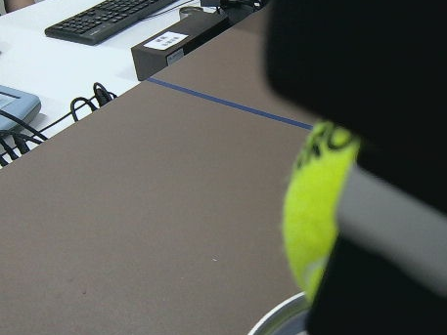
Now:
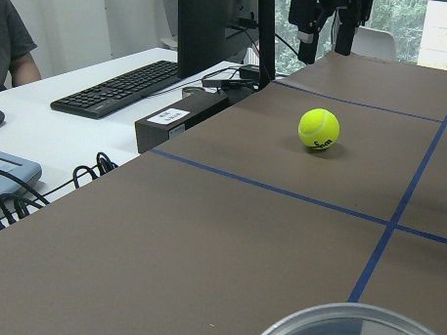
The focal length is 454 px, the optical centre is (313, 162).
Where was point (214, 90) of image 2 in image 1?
[213, 9]
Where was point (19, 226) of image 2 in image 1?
[19, 163]
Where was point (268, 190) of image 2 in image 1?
[271, 119]
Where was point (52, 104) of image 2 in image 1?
[46, 31]
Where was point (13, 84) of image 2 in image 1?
[6, 9]
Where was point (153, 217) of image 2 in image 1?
[153, 151]
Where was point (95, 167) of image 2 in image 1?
[93, 98]
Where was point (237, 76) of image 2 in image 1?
out of view
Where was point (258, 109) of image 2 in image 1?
[259, 31]
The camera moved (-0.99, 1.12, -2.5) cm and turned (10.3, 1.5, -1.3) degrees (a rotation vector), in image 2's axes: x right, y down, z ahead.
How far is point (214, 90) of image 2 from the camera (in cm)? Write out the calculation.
In image 1: (213, 9)
Lens distortion: small
Corrected for the turn = (213, 9) rotated by (-10.3, -1.5, 1.3) degrees = (207, 93)
Disparity in x = 207 − 214 = -7 px, too small to triangulate
Depth by eye ≈ 117.4 cm
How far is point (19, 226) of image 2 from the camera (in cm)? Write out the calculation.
In image 1: (19, 163)
Lens distortion: small
Corrected for the turn = (19, 163) rotated by (-10.3, -1.5, 1.3) degrees = (-4, 239)
Disparity in x = -4 − 19 = -23 px
Pixels from centre = -4 − 313 = -317 px
Depth = (focal length × move right − pixels from centre × move ahead) ÷ disparity = (454 × (-0.99) − (-317) × (-2.5)) ÷ (-23) = (-449.46 − 792.5) ÷ (-23) = -1241.96 ÷ (-23) = 54.0 cm
